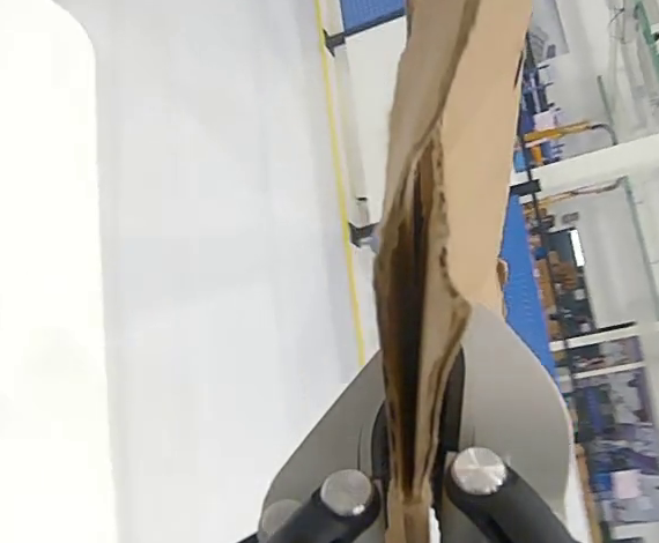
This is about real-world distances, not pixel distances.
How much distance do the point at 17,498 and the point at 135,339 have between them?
1.276 meters

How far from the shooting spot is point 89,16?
2.078m

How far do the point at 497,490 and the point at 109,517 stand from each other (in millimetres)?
755

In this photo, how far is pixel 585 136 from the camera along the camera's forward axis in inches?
164.96

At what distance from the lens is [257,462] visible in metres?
2.264

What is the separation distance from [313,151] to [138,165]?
180.2 centimetres

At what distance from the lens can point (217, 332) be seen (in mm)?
2272

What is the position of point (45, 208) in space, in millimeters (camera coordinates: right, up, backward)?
(-361, 80, -773)

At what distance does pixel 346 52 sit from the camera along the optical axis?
4.262 metres

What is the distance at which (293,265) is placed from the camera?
3051 mm

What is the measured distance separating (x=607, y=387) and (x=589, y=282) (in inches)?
37.47

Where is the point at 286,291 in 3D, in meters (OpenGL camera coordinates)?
(-0.189, -0.108, -2.923)

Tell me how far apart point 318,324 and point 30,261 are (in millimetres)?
2471

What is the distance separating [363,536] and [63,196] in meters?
0.817

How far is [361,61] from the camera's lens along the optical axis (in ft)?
13.555

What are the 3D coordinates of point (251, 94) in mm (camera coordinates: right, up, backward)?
(-376, 925, -3122)

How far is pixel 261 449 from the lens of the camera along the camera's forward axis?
91.29 inches

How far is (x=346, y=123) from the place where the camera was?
13.649 feet
